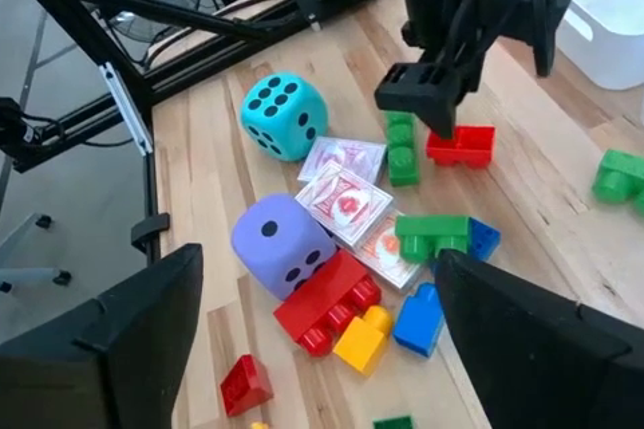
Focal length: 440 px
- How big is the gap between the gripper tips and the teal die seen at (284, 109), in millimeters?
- ~409 mm
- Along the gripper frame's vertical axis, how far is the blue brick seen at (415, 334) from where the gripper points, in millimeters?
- down: 187 mm
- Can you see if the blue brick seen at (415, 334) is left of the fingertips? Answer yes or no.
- no
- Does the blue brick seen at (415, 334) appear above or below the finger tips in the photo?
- below
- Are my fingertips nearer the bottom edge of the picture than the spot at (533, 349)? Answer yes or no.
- no
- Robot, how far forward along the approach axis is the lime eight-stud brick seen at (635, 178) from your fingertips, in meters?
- ~0.254 m
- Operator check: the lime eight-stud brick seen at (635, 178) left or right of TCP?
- right
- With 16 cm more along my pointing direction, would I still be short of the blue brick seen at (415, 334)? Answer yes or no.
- yes
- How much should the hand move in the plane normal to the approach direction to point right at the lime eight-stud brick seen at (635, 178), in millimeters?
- right: 292 mm / down: 65 mm
